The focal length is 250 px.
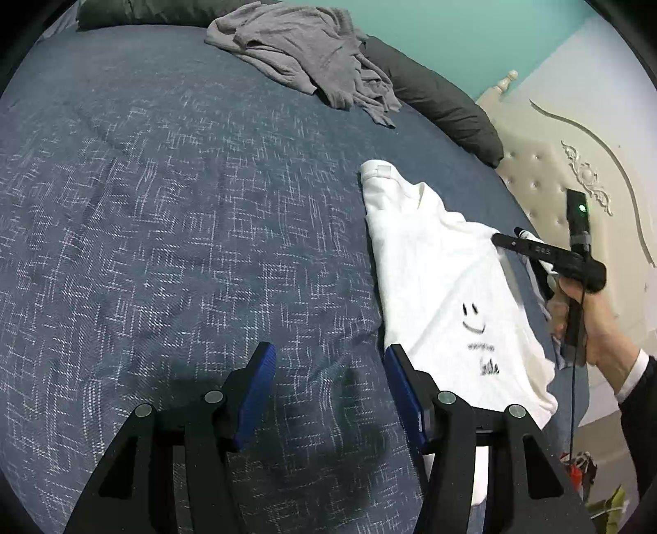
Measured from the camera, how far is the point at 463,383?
18.6 cm

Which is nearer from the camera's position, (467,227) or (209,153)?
(209,153)

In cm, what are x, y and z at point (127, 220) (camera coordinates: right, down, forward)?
(-12.5, -3.9, 11.8)

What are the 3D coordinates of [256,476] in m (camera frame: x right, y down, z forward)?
(-0.037, 0.098, 0.098)

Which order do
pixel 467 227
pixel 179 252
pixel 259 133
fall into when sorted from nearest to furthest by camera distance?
pixel 179 252 → pixel 259 133 → pixel 467 227

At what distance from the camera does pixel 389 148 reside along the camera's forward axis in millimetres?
391

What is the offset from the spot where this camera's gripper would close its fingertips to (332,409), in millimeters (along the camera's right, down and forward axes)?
(2, 42, 11)

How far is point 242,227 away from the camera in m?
0.165

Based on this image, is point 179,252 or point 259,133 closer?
point 179,252

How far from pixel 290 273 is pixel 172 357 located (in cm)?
9.4

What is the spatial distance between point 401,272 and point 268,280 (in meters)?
0.111

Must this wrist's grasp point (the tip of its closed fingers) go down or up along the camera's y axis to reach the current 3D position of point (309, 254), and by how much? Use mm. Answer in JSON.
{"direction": "up", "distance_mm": 56}

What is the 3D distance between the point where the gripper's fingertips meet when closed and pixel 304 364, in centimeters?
2.8

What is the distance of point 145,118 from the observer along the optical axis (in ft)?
0.486

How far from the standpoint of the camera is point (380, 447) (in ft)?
0.460

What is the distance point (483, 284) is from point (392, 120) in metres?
0.483

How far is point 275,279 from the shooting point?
0.164m

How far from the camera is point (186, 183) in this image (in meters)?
0.150

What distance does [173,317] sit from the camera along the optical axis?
119 millimetres

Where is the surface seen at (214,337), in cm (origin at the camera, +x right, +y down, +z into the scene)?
(-6.3, 3.0, 12.8)

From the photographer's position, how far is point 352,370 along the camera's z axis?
16.4cm

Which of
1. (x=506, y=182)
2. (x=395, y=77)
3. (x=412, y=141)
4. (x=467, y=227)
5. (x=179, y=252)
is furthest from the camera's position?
(x=506, y=182)

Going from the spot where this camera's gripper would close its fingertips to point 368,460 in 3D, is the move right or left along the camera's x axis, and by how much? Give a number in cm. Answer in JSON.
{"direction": "right", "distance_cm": 2.5}

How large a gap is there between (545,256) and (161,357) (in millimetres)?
455

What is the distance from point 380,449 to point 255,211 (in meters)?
0.187

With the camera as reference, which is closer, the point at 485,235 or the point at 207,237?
the point at 207,237

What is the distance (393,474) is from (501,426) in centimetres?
10.9
